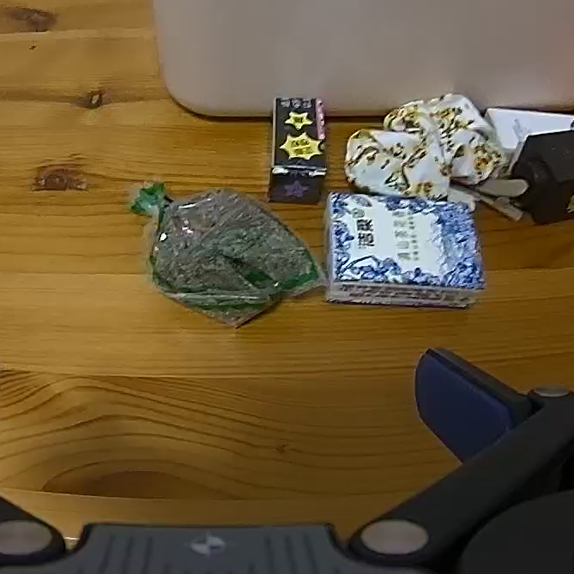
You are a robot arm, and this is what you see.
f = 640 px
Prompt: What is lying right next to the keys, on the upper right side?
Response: A floral-patterned scrunchie

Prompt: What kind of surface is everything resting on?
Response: A wooden tabletop

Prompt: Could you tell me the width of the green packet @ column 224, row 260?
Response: Roughly 7.2 cm.

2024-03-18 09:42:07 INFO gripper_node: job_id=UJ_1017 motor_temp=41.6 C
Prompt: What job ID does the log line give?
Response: The job ID in the log line is UJ_1017.

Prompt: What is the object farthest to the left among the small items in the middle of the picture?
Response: A clear and green plastic bag with dark contents

